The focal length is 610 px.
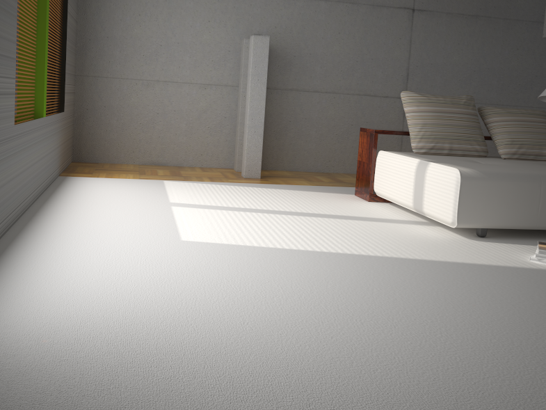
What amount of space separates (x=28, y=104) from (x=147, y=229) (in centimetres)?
178

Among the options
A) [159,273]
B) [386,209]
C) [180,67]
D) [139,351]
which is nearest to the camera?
[139,351]

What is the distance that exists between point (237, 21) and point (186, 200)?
11.0ft

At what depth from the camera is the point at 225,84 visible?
314 inches

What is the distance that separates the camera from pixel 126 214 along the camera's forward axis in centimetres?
468

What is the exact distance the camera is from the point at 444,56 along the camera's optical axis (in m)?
8.56

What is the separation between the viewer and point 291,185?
22.7 feet

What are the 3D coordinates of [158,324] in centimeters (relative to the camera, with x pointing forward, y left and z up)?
(252, 47, -48)

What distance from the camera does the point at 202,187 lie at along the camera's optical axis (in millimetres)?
6304

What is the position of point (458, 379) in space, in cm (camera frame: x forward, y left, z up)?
(222, -65, -61)

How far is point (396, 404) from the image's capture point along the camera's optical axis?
2.00 m

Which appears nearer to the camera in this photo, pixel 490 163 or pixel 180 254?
pixel 180 254

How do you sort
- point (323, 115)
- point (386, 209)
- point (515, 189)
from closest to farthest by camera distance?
point (515, 189)
point (386, 209)
point (323, 115)

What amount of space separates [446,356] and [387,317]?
1.39ft

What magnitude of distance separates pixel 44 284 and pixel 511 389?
2.05 m

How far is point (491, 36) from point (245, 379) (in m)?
7.89

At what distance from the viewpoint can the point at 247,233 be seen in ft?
14.1

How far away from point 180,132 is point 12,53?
4.25 metres

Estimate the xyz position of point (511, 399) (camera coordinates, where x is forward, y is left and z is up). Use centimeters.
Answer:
(209, -78, -64)

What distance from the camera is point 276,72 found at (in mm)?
8092

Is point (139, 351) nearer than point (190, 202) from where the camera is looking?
Yes

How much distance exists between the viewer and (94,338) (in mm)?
2330

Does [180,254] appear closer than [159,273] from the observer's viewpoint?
No
